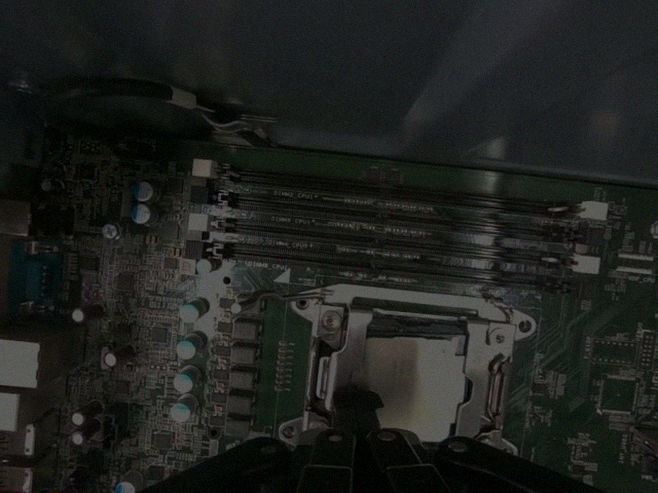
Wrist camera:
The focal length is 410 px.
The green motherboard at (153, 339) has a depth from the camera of 17.1 centimetres.
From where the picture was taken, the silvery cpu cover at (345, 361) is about 16.5 centimetres away.
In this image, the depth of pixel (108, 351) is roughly 16.1 centimetres.
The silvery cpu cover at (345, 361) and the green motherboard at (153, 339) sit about 8.1 centimetres from each other.
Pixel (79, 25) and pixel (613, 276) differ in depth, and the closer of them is pixel (79, 25).
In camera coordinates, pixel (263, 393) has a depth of 17.3 centimetres.
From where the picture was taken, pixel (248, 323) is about 16.6 centimetres away.
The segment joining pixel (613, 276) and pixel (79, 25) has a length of 20.2 centimetres.
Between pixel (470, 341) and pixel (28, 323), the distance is 17.7 centimetres.
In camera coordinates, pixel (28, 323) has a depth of 16.0 centimetres.
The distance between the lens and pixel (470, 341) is 16.5 centimetres.
